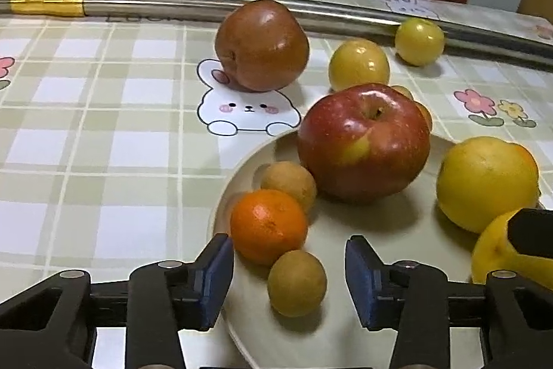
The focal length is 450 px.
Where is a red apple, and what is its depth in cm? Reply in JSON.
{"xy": [362, 137], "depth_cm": 21.1}
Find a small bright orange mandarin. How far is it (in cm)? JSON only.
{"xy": [266, 221], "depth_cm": 19.2}
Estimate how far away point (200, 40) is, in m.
0.377
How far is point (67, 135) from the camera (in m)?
0.257
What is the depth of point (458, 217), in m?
0.228
